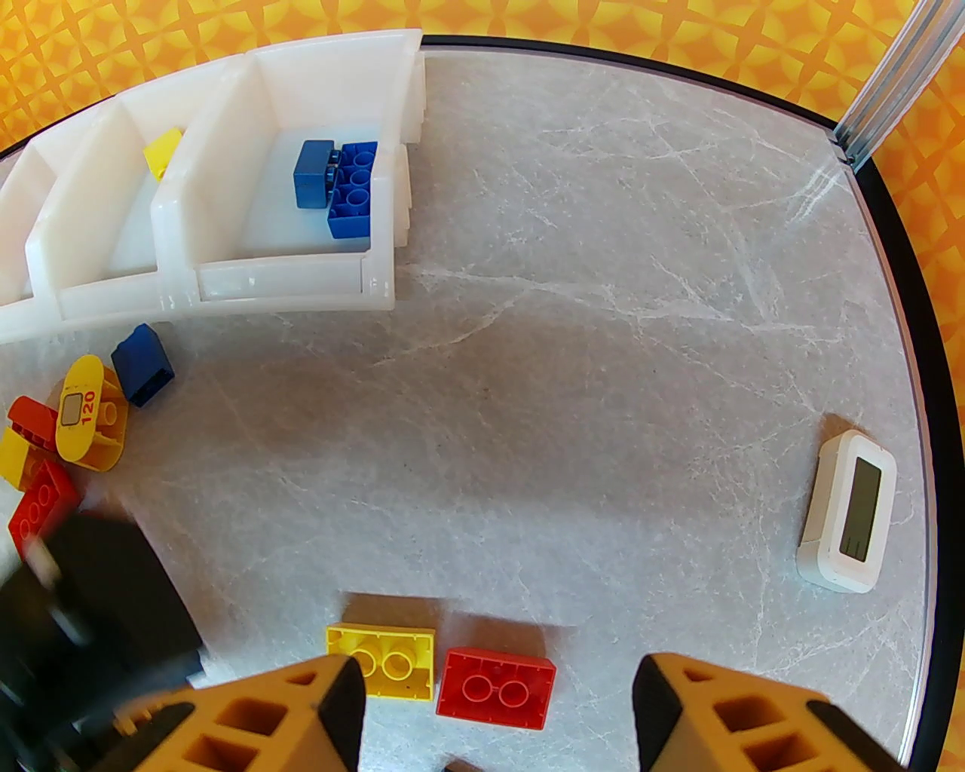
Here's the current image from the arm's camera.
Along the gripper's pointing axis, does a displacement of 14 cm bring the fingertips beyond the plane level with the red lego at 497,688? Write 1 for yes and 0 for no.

1

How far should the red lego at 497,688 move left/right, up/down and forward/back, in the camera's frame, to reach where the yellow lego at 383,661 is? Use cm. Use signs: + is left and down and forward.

[4.9, -1.2, 0.1]

